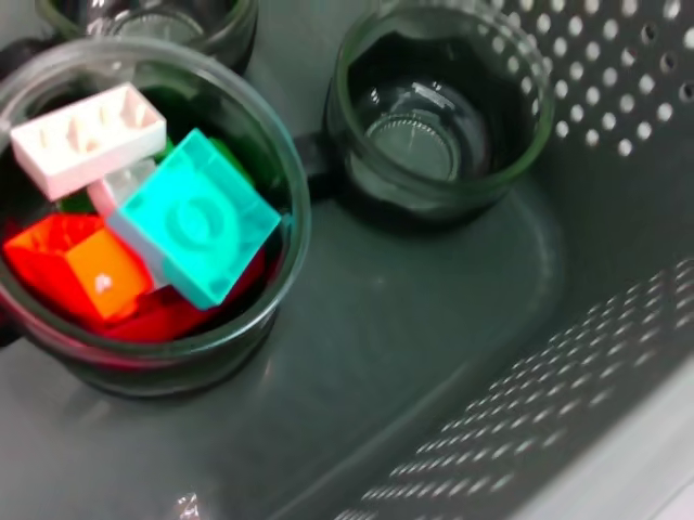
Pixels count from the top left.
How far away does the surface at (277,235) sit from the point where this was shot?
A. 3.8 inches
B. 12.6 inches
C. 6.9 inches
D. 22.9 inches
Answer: C. 6.9 inches
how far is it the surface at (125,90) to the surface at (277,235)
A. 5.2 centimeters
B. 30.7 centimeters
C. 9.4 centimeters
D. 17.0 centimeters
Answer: A. 5.2 centimeters
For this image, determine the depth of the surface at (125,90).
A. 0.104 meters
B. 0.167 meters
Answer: B. 0.167 meters
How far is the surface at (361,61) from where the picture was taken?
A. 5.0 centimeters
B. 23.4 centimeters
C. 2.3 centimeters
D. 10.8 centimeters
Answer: B. 23.4 centimeters
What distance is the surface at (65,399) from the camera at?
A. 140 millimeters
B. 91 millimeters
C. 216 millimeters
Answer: C. 216 millimeters
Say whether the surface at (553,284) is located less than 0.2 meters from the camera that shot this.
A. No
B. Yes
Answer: A. No
